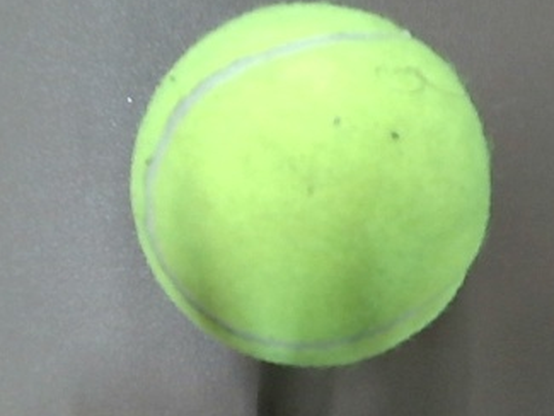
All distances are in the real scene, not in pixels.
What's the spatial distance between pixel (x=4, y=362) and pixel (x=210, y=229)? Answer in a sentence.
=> The Euclidean distance from pixel (x=4, y=362) to pixel (x=210, y=229) measures 0.07 metres.
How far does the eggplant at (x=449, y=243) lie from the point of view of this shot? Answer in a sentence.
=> The camera can't see the eggplant from here.
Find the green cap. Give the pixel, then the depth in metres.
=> I can't spot any green cap.
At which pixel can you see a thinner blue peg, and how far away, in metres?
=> I can't see the thinner blue peg here.
